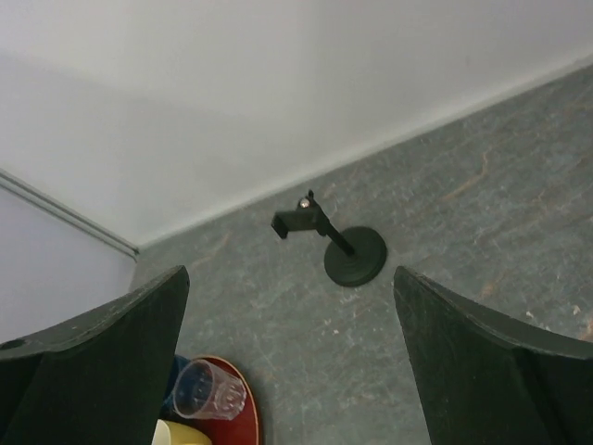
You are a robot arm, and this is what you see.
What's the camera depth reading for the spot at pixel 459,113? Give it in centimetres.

67.3 cm

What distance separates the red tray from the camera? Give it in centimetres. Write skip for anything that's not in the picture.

58.3 cm

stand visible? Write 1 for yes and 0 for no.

1

